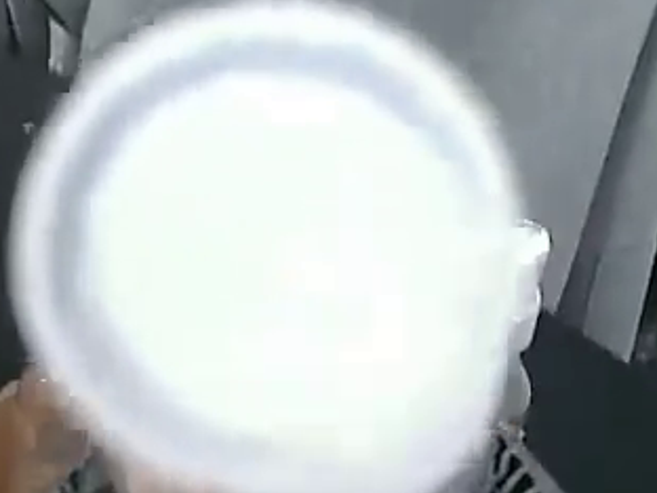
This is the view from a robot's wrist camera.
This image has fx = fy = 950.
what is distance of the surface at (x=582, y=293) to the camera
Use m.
0.651
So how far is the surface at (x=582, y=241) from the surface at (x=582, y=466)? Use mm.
252
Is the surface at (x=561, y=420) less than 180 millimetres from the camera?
nope
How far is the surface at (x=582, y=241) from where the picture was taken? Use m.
0.630
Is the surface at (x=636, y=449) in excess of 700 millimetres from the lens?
nope
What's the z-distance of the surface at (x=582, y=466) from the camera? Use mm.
405
